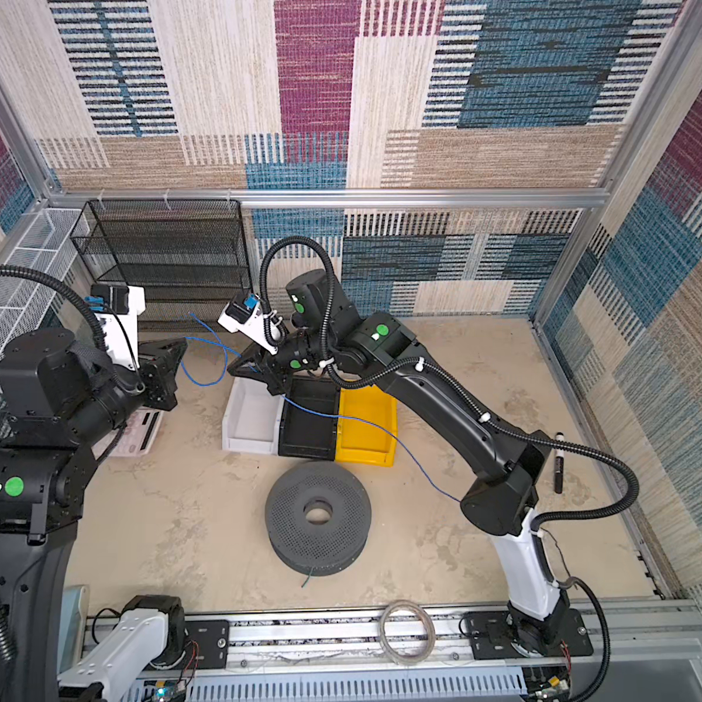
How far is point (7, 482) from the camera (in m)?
0.360
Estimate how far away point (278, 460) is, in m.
0.945
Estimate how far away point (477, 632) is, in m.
0.752
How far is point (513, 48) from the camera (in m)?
0.781
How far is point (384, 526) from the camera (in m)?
0.875
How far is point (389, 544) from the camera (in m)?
0.850
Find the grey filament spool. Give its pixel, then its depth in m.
(303, 546), 0.784 m
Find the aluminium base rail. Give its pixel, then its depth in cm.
(396, 657), 71.2 cm
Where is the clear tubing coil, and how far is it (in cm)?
(398, 659), 70.8 cm
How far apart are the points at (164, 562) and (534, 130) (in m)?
1.113
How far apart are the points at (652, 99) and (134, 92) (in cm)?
96.4
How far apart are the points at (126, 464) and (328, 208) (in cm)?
73.0
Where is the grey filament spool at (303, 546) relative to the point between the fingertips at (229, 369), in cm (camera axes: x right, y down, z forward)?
11.5, 31.4, 8.6
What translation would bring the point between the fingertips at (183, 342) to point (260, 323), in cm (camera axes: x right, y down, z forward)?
9.8, -2.8, 2.3
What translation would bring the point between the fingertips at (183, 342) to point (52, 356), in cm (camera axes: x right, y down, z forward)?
-5.4, 2.2, -20.4
